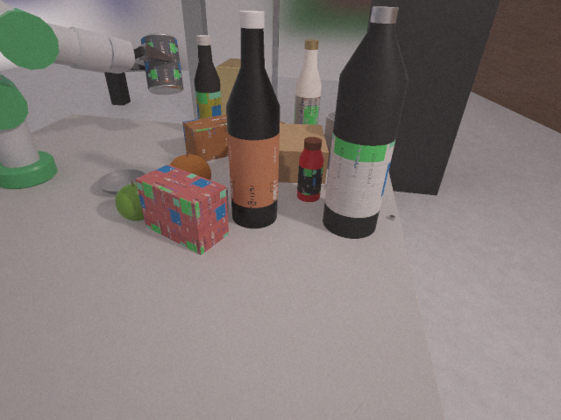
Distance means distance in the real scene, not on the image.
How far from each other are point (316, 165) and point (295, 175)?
3.73 inches

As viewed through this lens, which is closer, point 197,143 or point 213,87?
point 197,143

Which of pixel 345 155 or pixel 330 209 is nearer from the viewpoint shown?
pixel 345 155

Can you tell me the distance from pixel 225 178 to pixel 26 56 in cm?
36.4

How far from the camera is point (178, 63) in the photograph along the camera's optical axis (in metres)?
0.74

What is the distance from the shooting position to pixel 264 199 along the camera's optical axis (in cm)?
52.7

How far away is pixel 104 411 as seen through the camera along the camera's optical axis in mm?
312

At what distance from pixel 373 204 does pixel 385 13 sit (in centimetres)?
24.7

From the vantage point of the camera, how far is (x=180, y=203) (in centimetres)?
46.4

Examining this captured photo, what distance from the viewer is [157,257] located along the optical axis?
1.600 feet

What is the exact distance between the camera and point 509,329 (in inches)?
53.01

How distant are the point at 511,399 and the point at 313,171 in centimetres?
110.2

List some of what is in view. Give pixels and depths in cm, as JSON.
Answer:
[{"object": "bottle", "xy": [365, 129], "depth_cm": 44.2}, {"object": "box", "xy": [207, 137], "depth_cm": 73.0}]

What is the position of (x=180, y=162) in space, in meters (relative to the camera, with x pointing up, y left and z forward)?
(0.082, 0.173, 0.593)

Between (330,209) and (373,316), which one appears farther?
(330,209)

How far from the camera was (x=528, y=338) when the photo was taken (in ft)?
4.31

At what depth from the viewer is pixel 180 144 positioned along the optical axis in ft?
2.72

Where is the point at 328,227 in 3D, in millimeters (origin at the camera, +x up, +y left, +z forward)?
(-27, -77, 552)
